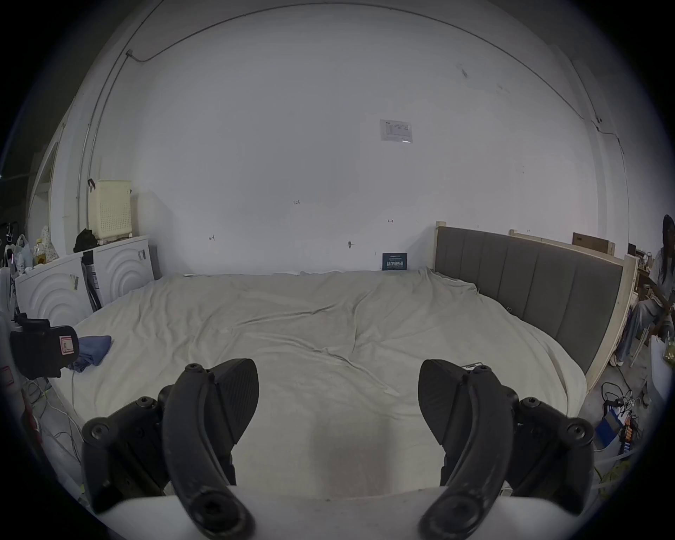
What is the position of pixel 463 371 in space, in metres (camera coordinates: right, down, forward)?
(0.060, 0.048, 0.075)

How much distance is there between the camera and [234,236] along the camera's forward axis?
4.106 ft

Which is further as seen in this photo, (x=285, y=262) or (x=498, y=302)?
(x=285, y=262)

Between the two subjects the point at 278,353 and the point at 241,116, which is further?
the point at 241,116

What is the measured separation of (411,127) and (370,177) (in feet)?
1.655

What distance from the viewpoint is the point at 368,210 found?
4.080 ft

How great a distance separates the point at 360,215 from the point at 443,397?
1250 millimetres

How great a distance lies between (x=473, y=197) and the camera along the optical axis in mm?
1228

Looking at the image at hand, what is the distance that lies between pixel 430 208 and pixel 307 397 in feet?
4.357

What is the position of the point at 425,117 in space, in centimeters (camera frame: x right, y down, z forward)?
(63.4, -109.8, 107.1)

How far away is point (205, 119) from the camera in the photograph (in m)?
1.007

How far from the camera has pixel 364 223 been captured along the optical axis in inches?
49.78

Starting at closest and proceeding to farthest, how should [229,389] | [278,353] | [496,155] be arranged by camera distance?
[229,389] < [278,353] < [496,155]

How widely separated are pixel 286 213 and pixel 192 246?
792 mm

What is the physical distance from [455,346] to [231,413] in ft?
1.908

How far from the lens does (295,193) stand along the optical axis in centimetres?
120.1

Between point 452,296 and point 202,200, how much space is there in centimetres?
163.7

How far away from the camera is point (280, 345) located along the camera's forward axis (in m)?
0.524

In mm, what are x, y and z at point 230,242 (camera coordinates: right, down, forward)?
(-749, -192, 1261)

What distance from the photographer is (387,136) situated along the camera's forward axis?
111.7 cm

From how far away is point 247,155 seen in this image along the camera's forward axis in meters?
1.117

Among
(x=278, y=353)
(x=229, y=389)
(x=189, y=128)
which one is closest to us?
(x=229, y=389)

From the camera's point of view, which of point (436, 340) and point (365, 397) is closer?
point (365, 397)
